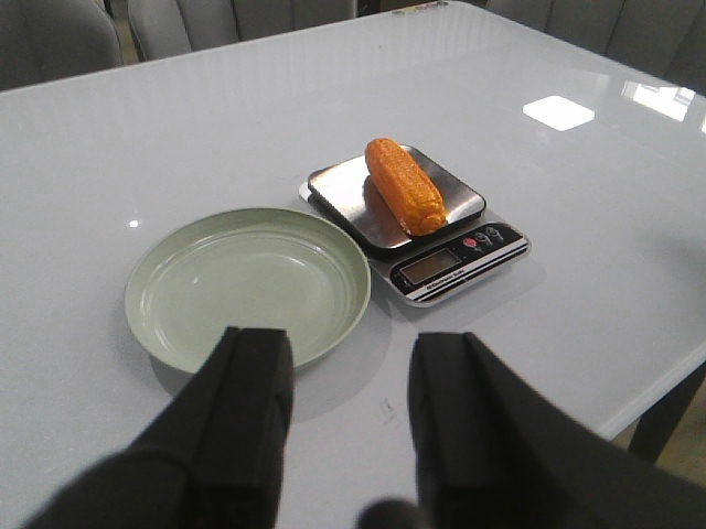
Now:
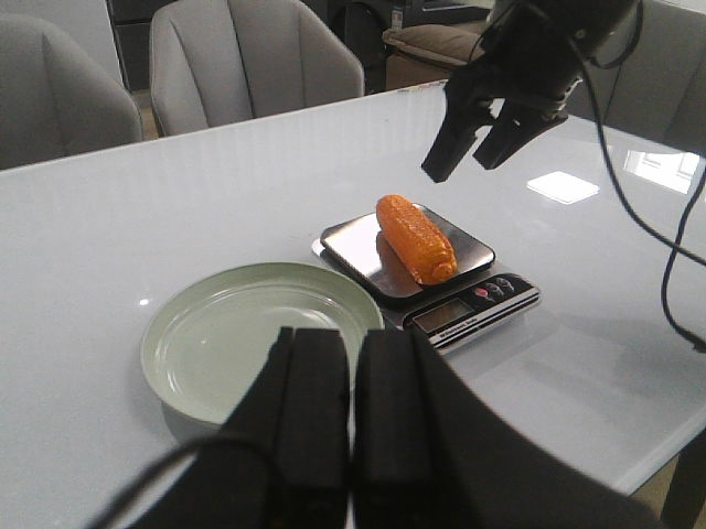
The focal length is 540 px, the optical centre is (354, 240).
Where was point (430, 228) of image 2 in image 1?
[420, 177]
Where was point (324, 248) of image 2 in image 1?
[312, 193]
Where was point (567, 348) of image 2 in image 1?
[551, 300]
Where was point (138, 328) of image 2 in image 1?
[123, 274]
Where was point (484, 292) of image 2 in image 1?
[473, 242]
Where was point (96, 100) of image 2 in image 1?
[70, 18]
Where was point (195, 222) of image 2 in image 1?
[179, 159]
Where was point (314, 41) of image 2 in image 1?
out of view
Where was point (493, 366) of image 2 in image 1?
[478, 317]
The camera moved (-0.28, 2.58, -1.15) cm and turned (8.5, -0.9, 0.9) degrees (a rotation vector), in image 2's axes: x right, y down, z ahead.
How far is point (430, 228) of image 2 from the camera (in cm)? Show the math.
Match in image 1: (420, 177)
Lens distortion: small
Corrected for the turn = (420, 177) rotated by (-8.5, 0.9, -0.9) degrees = (428, 256)
Parallax in y = 256 − 228 = 28 px
Pixels from centre = 256 − 240 = 16 px
Depth = (focal length × move down − pixels from centre × move ahead) ÷ parallax = (540 × 2.58 − 16 × (-1.15)) ÷ 28 = (1393.2 − (-18.4)) ÷ 28 = 1411.6 ÷ 28 = 50.4 cm
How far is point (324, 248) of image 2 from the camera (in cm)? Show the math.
Match in image 1: (312, 193)
Lens distortion: small
Corrected for the turn = (312, 193) rotated by (-8.5, 0.9, -0.9) degrees = (321, 274)
Parallax in y = 274 − 248 = 26 px
Pixels from centre = 274 − 240 = 34 px
Depth = (focal length × move down − pixels from centre × move ahead) ÷ parallax = (540 × 2.58 − 34 × (-1.15)) ÷ 26 = (1393.2 − (-39.1)) ÷ 26 = 1432.3 ÷ 26 = 55.1 cm
